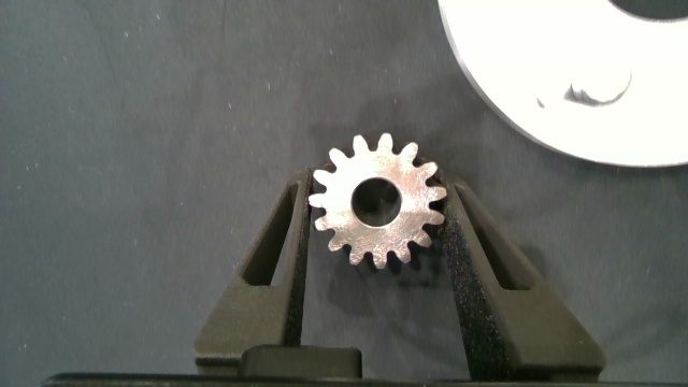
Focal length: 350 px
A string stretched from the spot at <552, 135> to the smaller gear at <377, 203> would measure 6.3 centimeters.
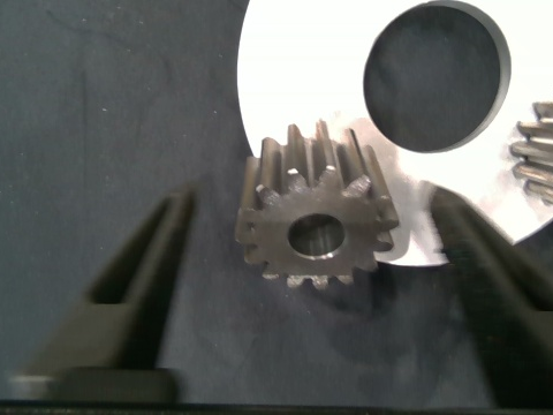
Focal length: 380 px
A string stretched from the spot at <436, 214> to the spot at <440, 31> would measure 6.5 centimeters.
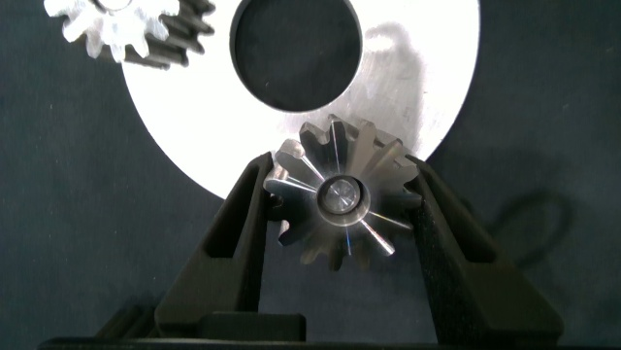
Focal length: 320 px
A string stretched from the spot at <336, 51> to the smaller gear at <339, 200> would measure 6.4 centimeters.
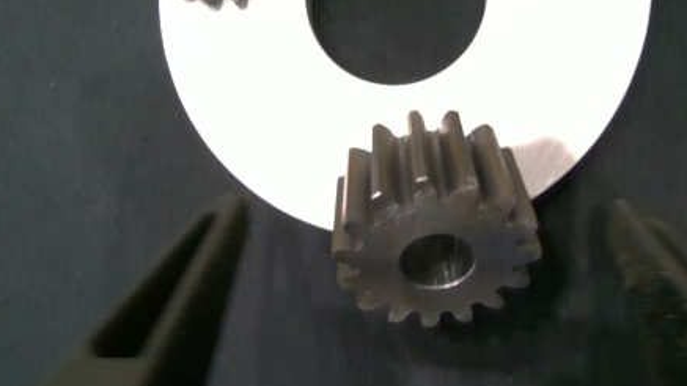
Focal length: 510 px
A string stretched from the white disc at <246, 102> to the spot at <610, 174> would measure 10.8 centimeters.
